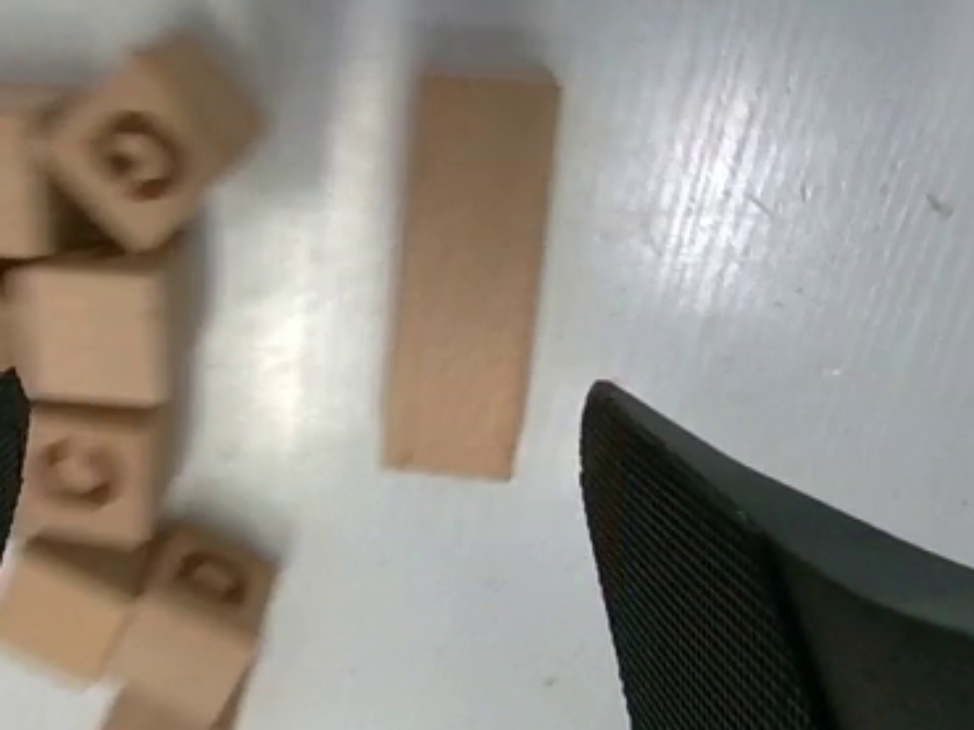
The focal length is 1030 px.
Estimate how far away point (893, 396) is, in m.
0.228
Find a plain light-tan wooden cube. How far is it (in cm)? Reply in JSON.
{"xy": [188, 649], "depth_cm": 24.0}
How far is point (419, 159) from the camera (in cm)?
20.8
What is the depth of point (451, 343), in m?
0.221
